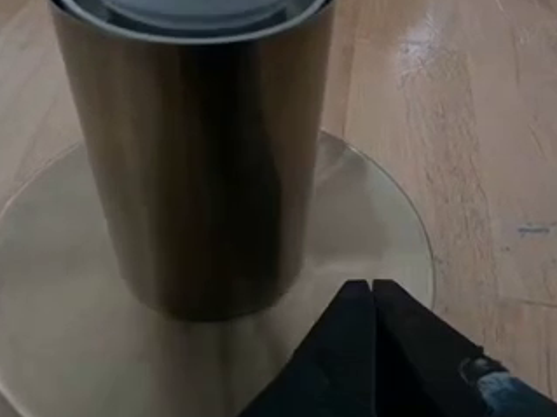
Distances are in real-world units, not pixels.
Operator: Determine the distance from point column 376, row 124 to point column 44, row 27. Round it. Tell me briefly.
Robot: It's about 16 cm.
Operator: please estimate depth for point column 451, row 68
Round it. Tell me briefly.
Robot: The depth is 26 cm.
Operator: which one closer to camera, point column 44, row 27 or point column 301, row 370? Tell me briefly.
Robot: That would be point column 301, row 370.
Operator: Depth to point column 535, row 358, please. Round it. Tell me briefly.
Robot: 16 cm.
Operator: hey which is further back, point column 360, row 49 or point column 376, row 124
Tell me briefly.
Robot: The more distant is point column 360, row 49.
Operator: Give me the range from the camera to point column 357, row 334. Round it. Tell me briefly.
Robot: 8 cm from the camera.
